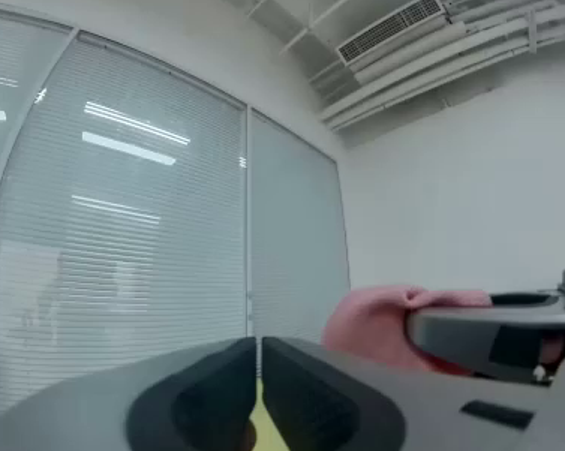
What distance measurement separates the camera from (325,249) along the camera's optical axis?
160.1 cm

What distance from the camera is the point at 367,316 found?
130mm

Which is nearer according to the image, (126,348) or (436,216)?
(126,348)

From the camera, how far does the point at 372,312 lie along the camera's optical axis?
5.12 inches

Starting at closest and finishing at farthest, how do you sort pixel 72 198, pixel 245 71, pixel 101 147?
pixel 72 198
pixel 101 147
pixel 245 71

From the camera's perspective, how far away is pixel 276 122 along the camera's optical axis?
59.41 inches

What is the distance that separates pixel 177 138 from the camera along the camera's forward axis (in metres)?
0.963

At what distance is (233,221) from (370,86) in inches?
62.65

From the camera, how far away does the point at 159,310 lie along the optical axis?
2.483 feet

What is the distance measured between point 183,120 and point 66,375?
1.181 meters

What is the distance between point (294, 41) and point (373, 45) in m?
0.632

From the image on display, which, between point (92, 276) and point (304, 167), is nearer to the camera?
point (92, 276)

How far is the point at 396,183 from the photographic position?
1783 millimetres

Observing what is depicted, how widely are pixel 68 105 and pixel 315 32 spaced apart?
2064 millimetres

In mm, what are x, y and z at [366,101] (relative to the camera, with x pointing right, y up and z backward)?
(746, 1077, -1800)

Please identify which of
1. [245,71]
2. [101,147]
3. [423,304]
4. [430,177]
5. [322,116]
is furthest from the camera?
[322,116]

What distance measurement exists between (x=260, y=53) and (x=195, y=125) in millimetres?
1096

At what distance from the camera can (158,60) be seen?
36.49 inches

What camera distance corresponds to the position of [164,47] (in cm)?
96.7

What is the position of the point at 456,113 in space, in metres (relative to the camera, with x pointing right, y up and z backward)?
(1.470, 0.929, -1.566)

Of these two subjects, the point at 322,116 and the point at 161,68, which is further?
the point at 322,116

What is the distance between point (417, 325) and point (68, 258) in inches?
35.55

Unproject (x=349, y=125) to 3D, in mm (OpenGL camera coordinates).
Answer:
(657, 957, -2052)
